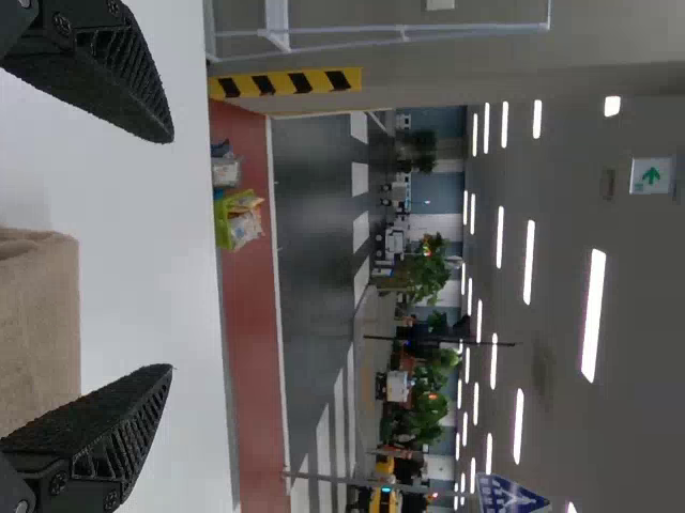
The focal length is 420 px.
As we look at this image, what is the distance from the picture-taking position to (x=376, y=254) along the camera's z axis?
380.53 inches

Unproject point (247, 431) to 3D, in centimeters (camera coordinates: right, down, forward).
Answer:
(-61.0, 116.5, 271.9)

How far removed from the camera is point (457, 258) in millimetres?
12071

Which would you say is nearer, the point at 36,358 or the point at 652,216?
the point at 36,358

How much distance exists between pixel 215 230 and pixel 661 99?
303.5 centimetres

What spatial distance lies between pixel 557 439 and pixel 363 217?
15.139 ft

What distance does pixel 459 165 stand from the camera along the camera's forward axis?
39.829ft

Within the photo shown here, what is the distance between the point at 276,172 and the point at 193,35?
108.62 inches

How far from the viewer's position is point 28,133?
0.31 meters

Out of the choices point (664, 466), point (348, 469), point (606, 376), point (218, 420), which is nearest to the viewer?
point (218, 420)

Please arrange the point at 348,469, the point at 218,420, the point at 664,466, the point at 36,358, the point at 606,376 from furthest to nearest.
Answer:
the point at 348,469, the point at 606,376, the point at 664,466, the point at 218,420, the point at 36,358

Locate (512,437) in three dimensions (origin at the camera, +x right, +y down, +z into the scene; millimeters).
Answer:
(2949, 3217, 7223)

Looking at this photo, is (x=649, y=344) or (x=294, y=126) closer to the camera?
(x=649, y=344)

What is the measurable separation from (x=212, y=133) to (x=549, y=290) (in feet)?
15.25

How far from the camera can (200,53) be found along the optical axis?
0.54 meters

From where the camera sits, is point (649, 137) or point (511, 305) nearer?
point (649, 137)

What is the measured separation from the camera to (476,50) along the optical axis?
1.86 m

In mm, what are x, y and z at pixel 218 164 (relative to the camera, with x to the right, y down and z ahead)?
(-599, -432, 2046)

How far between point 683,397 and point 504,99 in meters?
2.18

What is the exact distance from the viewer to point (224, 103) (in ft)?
7.71

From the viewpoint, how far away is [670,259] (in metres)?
2.74

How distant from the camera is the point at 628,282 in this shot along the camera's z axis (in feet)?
10.74

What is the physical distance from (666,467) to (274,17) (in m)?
3.62
